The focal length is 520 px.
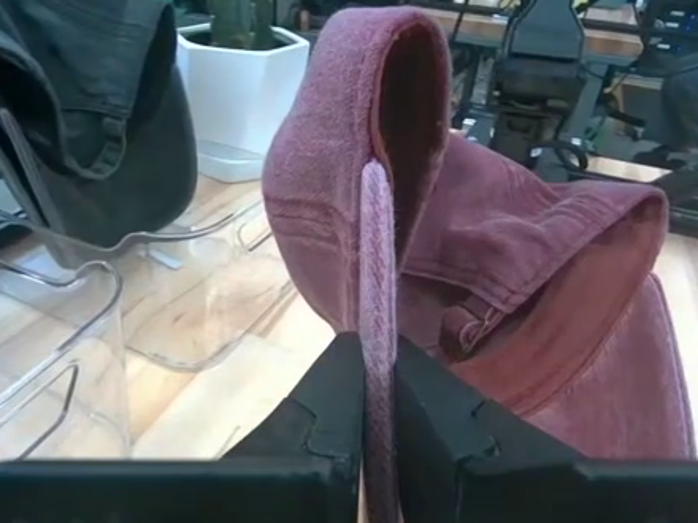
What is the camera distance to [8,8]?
355mm

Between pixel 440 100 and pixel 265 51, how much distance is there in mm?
404

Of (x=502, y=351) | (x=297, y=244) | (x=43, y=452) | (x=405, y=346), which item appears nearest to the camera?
(x=405, y=346)

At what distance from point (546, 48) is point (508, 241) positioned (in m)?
0.403

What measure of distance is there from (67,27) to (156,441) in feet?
1.029

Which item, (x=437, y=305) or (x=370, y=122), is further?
(x=437, y=305)

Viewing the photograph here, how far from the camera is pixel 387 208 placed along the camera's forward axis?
103 millimetres

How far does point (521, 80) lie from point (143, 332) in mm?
409

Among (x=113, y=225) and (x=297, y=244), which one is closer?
(x=297, y=244)

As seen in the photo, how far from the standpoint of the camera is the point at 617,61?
154.9 centimetres

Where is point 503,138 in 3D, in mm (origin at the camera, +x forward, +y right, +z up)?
(553, 163, 130)

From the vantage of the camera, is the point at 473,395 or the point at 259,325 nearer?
the point at 473,395

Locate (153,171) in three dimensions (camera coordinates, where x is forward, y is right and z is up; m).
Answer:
(0.410, -0.159, 0.073)

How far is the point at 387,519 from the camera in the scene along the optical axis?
8.5 cm

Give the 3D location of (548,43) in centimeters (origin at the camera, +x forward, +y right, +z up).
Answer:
(49.5, 18.8, 20.6)

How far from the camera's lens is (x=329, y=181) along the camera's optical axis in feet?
0.378

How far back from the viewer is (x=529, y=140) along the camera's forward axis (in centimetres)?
54.5

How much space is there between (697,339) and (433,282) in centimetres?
32.5

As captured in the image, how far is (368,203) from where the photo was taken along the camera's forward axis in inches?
4.09

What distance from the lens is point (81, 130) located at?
0.388m

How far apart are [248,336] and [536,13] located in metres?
0.407

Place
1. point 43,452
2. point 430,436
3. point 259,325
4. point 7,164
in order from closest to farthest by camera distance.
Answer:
1. point 430,436
2. point 43,452
3. point 7,164
4. point 259,325

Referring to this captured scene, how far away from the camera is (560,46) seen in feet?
1.619
